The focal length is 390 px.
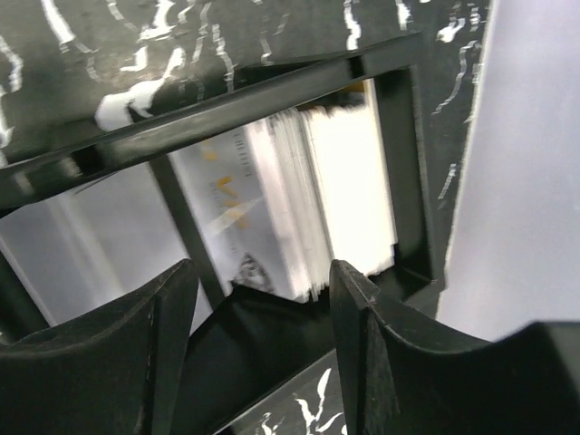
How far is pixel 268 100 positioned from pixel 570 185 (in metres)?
0.257

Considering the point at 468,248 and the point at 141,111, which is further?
the point at 468,248

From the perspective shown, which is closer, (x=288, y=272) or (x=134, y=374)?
(x=134, y=374)

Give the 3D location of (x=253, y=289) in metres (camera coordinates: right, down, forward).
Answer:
(-0.020, 0.038, 0.208)

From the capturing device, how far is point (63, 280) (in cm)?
17.2

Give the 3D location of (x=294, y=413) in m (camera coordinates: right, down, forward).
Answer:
(0.003, 0.141, 0.281)

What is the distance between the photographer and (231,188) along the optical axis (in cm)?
17.3

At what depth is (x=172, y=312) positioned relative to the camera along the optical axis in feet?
0.372

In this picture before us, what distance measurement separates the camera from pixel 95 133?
0.551 feet

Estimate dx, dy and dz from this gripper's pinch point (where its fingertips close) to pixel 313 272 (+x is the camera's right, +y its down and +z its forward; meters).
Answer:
(0.022, 0.006, 0.033)

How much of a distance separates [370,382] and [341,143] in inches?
4.16

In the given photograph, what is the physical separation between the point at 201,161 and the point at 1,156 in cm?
7.9

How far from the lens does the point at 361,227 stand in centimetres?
18.6

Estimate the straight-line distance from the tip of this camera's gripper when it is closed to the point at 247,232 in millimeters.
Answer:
35

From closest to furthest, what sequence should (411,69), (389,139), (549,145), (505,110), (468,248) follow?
1. (411,69)
2. (389,139)
3. (549,145)
4. (505,110)
5. (468,248)

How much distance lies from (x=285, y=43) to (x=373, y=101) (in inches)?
2.52

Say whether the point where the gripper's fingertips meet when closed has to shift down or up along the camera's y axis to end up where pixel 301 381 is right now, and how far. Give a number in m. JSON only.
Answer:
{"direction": "down", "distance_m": 0.049}

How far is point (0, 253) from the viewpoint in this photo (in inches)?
5.03

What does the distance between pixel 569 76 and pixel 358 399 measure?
0.936 feet

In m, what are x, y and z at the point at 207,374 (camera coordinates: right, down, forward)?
(-0.036, 0.069, 0.170)

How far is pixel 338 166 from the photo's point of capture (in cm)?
17.0

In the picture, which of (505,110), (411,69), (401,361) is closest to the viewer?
(401,361)

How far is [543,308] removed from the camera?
30.1 cm

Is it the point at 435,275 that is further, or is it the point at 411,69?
the point at 435,275

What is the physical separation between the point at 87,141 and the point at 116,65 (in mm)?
82

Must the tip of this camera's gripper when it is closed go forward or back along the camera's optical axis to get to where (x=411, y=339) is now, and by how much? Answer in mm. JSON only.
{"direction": "back", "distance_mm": 78}

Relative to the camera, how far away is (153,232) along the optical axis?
184 mm
